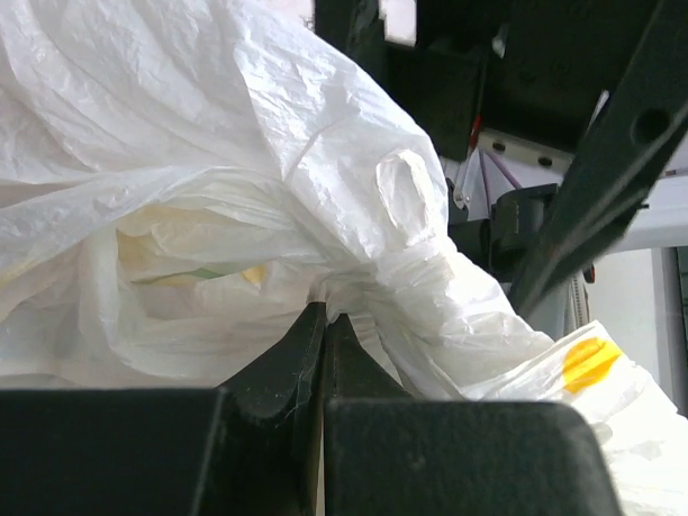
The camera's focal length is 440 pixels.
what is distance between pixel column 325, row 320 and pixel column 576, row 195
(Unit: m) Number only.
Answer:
0.080
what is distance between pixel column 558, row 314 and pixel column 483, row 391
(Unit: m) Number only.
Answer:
0.871
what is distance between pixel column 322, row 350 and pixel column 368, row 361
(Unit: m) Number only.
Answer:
0.017
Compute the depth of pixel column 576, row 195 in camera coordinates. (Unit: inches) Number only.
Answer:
4.9
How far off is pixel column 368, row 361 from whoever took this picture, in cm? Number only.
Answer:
9.5
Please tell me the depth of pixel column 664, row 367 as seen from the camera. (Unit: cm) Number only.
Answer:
198.7
